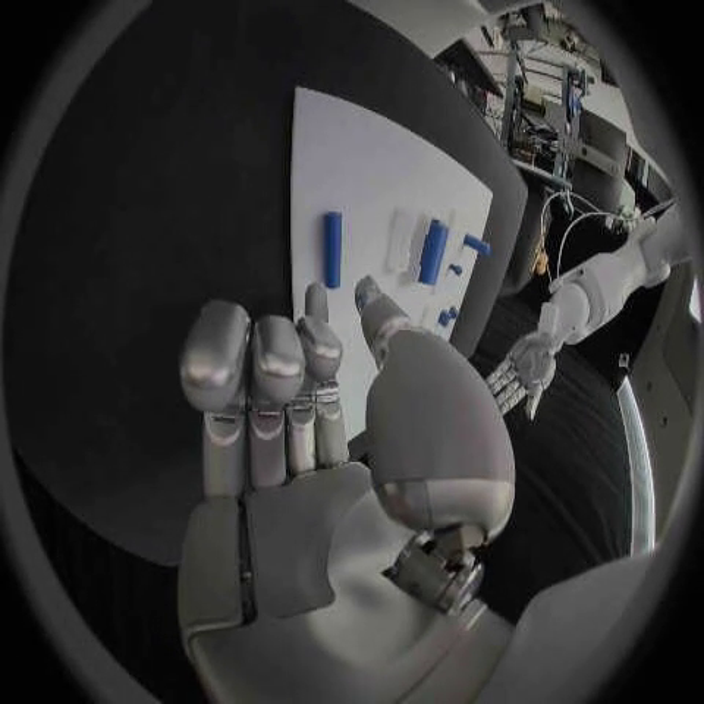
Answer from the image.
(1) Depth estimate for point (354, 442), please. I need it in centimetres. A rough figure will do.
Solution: The range from the camera to point (354, 442) is 40 centimetres.
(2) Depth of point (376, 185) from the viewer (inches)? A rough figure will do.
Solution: Point (376, 185) sits 6 inches from the camera.
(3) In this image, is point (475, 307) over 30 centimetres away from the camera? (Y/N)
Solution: Y.
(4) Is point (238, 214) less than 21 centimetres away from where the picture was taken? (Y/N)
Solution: Y.
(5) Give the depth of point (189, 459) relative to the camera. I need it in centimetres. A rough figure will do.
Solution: Point (189, 459) has a depth from the camera of 18 centimetres.
